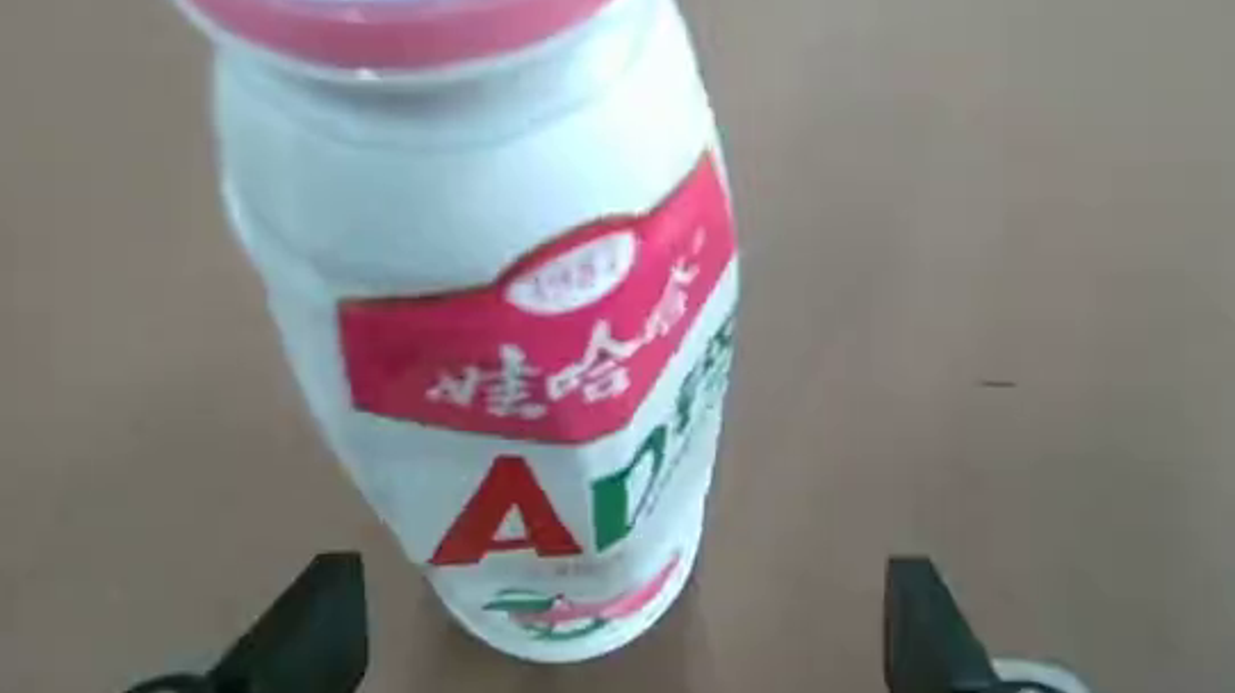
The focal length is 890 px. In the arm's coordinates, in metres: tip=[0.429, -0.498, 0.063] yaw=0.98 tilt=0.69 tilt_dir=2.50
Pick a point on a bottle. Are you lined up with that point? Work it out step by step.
Bottle: at (518, 318)
Where the gripper would land if lowered straight down: (631, 570)
Error right in the picture ≈ -0.009 m
Error up in the picture ≈ 0.001 m
Picture right, in the arm's axes = (cos(yaw), sin(yaw)) = (cos(0.98), sin(0.98)) = (0.557, 0.830)
Picture up, in the arm's axes = (-sin(yaw), cos(yaw)) = (-0.830, 0.557)
Move = error right × picture right + error up × picture up = -0.009 × (0.557, 0.830) + 0.001 × (-0.830, 0.557) = (-0.006, -0.007) m
New position = tip + move = (0.429, -0.498) + (-0.006, -0.007) = (0.423, -0.505) m
Length of the move = √((-0.006)² + (-0.007)²) = 0.009 m
Lined up (within 0.02 m)? 0.009 < 0.02, so yes
